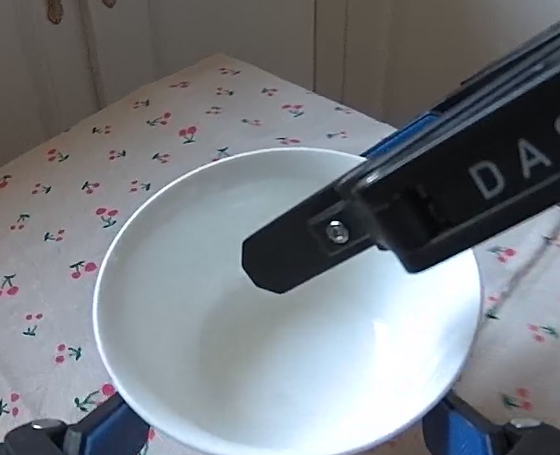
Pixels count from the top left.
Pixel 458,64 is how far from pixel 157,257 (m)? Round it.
~0.64 meters.
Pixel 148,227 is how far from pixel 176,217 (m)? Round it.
~0.01 meters.
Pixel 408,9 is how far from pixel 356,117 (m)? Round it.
~0.43 meters.
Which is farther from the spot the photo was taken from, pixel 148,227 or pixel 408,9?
Pixel 408,9.
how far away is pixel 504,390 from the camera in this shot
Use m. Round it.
~0.21 meters.
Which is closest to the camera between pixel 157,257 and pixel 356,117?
Pixel 157,257.
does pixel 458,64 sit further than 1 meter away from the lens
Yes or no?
No.
